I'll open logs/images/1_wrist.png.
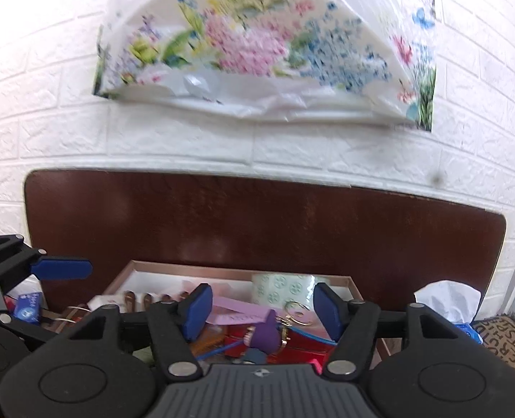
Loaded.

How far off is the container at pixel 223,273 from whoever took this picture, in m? 0.333 m
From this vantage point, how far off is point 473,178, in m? 0.359 m
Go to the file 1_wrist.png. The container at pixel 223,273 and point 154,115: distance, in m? 0.224 m
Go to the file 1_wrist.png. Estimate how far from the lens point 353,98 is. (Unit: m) 0.295 m
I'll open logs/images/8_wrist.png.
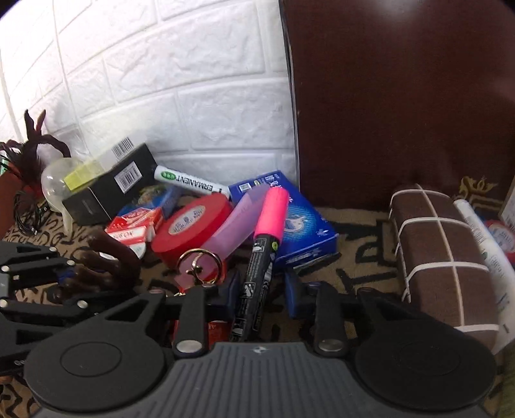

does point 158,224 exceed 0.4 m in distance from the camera no
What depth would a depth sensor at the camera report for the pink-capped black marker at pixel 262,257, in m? 0.119 m
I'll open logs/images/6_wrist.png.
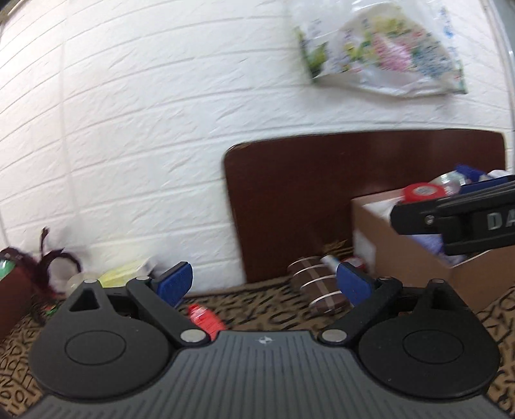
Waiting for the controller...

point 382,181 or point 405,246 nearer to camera point 405,246
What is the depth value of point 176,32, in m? 0.289 m
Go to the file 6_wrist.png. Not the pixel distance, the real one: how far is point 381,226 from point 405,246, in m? 0.056 m
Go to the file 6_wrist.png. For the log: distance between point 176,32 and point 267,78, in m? 0.171 m
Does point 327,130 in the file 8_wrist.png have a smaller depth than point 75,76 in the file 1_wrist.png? yes
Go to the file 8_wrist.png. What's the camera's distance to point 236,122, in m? 0.211 m
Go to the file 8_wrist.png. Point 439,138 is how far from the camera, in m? 0.145 m
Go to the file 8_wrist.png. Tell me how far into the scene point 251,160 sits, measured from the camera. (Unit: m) 0.235 m
